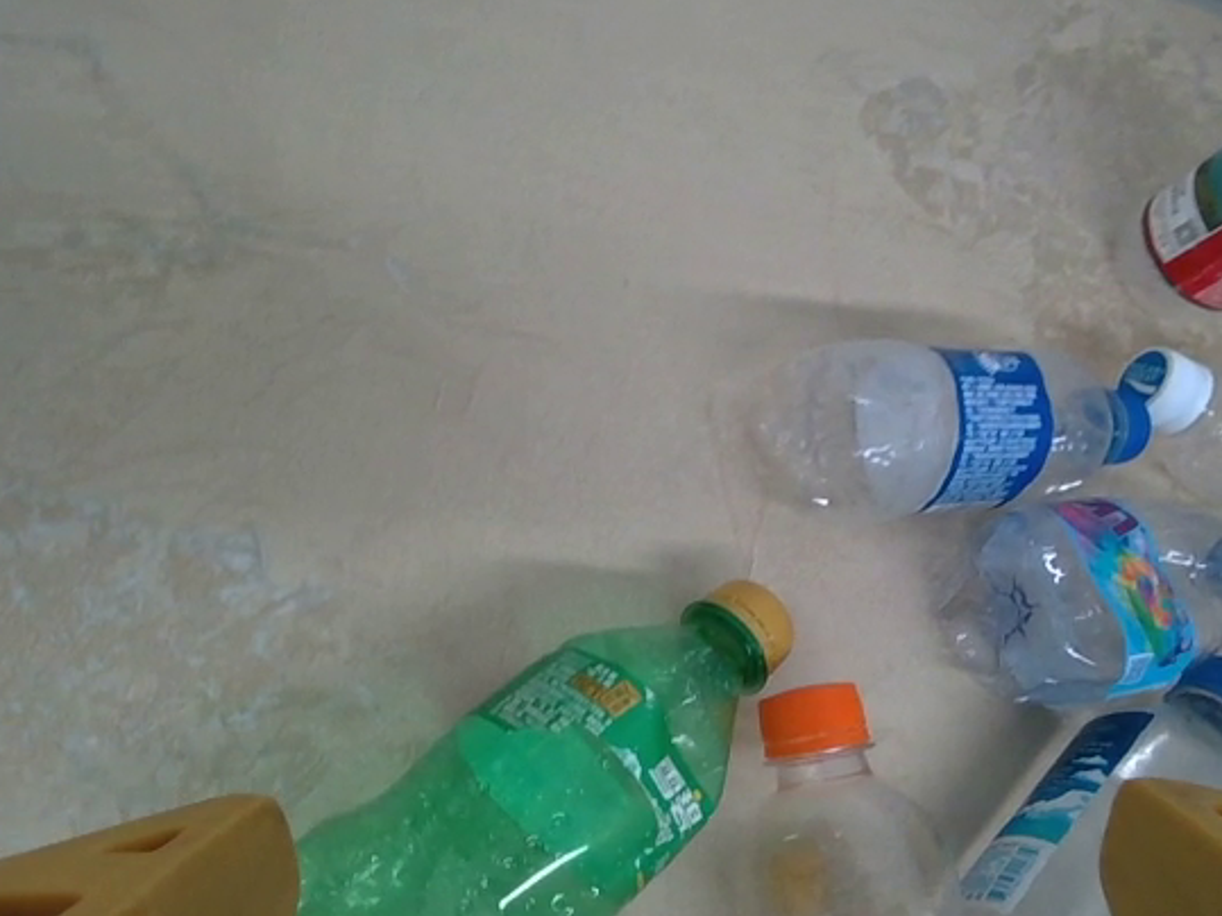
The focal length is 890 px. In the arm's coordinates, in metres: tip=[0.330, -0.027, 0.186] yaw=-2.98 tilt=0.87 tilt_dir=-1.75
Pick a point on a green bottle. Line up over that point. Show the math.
Green bottle: at (452, 887)
Going straight down, the gripper lands at: (489, 821)
Error right in the image ≈ -0.007 m
Error up in the image ≈ -0.013 m
Image right, in the arm's axes = (cos(yaw), sin(yaw)) = (cos(-2.98), sin(-2.98)) = (-0.987, -0.161)
Image up, in the arm's axes = (-sin(yaw), cos(yaw)) = (0.161, -0.987)
Move = error right · image right + error up · image up = -0.007 · (-0.987, -0.161) + (-0.013) · (0.161, -0.987) = (0.005, 0.014) m
Goal = tip + move = (0.330, -0.027) + (0.005, 0.014) = (0.335, -0.013) m
Distance to move = √(0.005² + 0.014²) = 0.015 m
Lined up already (within 0.02 m)? 0.015 < 0.02, so yes
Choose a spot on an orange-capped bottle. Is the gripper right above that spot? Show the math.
Orange-capped bottle: at (851, 903)
Going straight down, the gripper lands at: (489, 821)
Error right in the image ≈ 0.095 m
Error up in the image ≈ -0.019 m
Image right, in the arm's axes = (cos(yaw), sin(yaw)) = (cos(-2.98), sin(-2.98)) = (-0.987, -0.161)
Image up, in the arm's axes = (-sin(yaw), cos(yaw)) = (0.161, -0.987)
Move = error right · image right + error up · image up = 0.095 · (-0.987, -0.161) + (-0.019) · (0.161, -0.987) = (-0.097, 0.003) m
Goal = tip + move = (0.330, -0.027) + (-0.097, 0.003) = (0.233, -0.024) m
Distance to move = √((-0.097)² + 0.003²) = 0.097 m
Lined up (within 0.02 m)? 0.097 ≥ 0.02, so no
